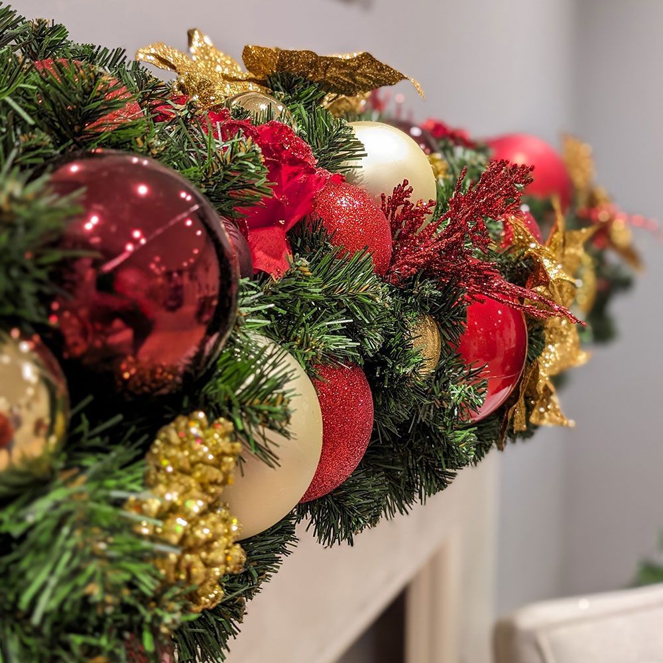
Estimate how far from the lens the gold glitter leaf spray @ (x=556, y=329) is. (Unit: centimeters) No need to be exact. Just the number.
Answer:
78
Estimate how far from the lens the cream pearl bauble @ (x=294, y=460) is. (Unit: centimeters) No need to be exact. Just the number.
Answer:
55
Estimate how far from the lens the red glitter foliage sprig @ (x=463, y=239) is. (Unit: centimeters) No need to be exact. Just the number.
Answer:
64
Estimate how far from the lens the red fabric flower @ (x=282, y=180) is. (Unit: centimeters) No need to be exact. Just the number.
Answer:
59
